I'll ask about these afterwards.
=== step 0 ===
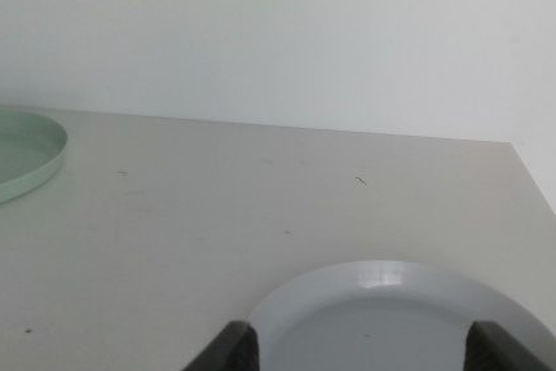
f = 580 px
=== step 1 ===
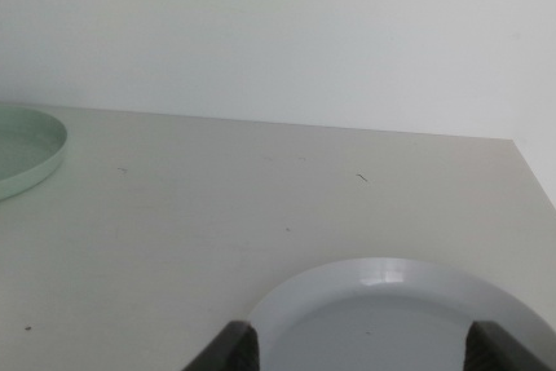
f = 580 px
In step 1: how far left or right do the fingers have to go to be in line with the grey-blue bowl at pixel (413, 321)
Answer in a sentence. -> I'd say 41 mm to the right.
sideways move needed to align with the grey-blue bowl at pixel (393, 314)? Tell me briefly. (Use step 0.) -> Around 30 mm to the right.
